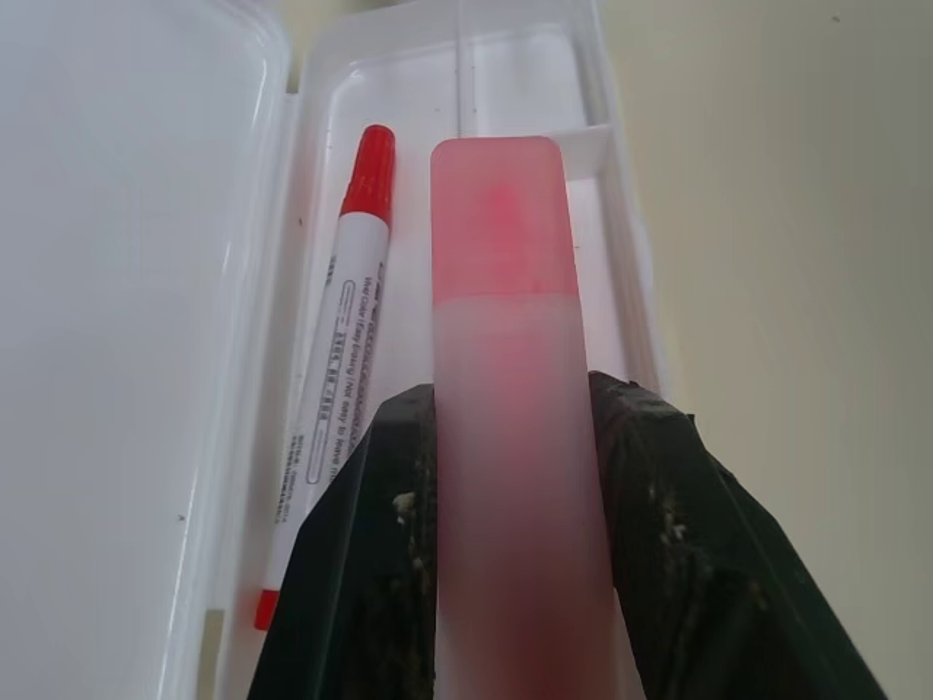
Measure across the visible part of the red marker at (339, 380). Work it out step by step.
True size: about 1.4 cm
Endpoints: (306, 373), (366, 386)
Size in the image = sqrt((366 - 306)^2 + (386 - 373)^2) = 61 px
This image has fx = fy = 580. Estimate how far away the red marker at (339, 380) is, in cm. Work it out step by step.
Depth = focal length * true size / size in the image = 580 * 1.4 / 61 = 13.3 cm
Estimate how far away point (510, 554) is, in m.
0.082
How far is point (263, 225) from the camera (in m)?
0.150
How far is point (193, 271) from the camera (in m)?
0.137
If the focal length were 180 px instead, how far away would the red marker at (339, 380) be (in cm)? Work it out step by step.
Depth = focal length * true size / size in the image = 180 * 1.4 / 61 = 4.1 cm
